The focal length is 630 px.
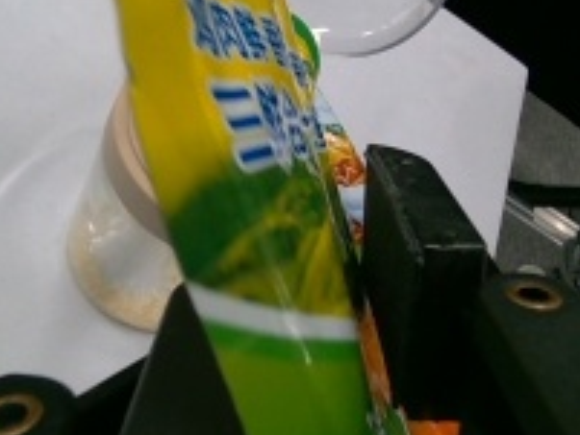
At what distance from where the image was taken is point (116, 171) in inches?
7.94

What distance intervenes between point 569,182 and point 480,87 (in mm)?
1201

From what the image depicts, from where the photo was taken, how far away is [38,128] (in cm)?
29.3

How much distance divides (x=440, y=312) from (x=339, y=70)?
0.342 meters

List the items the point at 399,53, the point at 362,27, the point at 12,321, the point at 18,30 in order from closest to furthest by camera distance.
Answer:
the point at 362,27 < the point at 12,321 < the point at 18,30 < the point at 399,53

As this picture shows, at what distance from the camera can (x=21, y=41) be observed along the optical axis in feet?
1.021

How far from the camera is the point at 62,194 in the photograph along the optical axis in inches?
11.17

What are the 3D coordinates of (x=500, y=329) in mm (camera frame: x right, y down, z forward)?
(24, 13, 72)

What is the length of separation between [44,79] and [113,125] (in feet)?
0.422

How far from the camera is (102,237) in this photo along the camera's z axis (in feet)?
0.881

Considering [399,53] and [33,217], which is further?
[399,53]

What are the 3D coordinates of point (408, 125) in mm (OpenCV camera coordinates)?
(76, -60, 406)

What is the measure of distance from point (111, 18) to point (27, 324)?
0.180 metres

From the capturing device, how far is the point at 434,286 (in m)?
0.078

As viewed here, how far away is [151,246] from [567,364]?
0.168 m

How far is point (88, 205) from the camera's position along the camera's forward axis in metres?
0.277

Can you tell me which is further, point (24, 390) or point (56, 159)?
point (56, 159)

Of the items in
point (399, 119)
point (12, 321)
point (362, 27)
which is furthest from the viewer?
point (399, 119)

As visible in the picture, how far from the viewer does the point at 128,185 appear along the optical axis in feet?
0.656

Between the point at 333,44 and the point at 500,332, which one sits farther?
the point at 333,44

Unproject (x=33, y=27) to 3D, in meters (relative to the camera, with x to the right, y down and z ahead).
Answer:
(-0.134, -0.099, 0.318)

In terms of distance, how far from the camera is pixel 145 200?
19.8 centimetres
